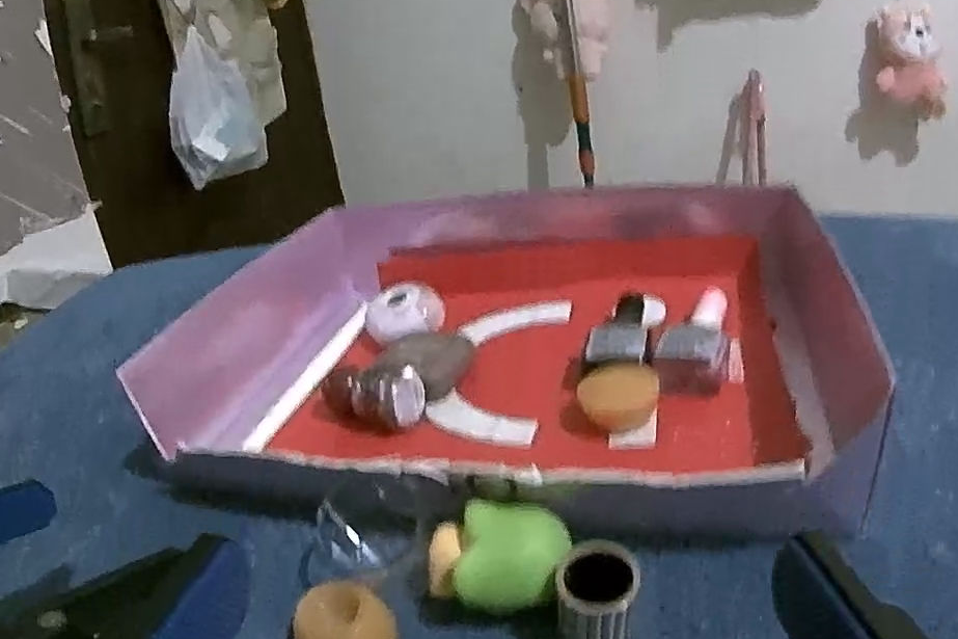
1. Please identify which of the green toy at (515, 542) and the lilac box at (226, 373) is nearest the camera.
green toy
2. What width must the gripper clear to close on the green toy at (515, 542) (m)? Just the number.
0.030
